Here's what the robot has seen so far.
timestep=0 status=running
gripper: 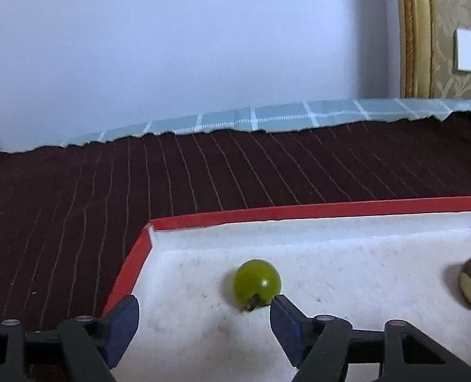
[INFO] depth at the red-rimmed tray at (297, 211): 10.2 in
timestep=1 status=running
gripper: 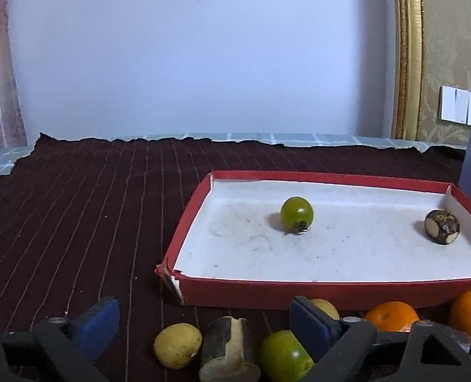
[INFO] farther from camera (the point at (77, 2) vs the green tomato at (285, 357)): The point at (77, 2)
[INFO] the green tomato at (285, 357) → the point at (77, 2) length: 43.3 in
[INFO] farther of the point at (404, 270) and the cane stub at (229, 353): The point at (404, 270)
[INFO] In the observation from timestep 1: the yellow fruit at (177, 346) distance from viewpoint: 6.9 in
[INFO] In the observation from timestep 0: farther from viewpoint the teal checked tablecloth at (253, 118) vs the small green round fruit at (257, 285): The teal checked tablecloth
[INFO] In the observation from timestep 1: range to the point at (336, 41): 32.2 in
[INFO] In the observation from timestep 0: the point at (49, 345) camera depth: 3.2 in
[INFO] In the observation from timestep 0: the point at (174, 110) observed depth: 33.0 in
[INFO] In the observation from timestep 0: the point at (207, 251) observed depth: 10.7 in
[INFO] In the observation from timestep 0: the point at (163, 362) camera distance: 7.6 in
